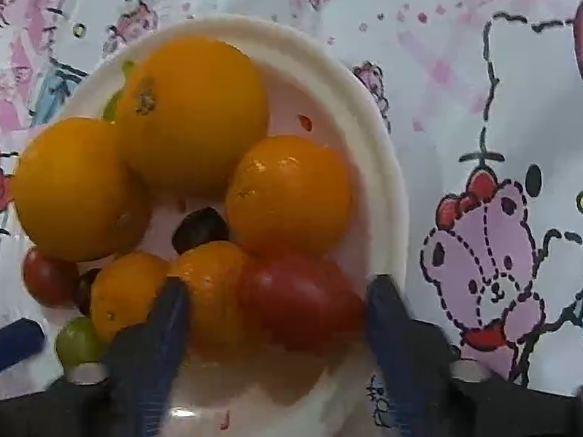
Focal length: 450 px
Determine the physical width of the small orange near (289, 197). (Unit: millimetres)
about 40 mm
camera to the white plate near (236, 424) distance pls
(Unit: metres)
about 0.149 m
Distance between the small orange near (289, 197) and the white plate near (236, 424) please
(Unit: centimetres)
about 8.9 cm
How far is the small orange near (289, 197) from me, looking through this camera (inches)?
about 5.4 in
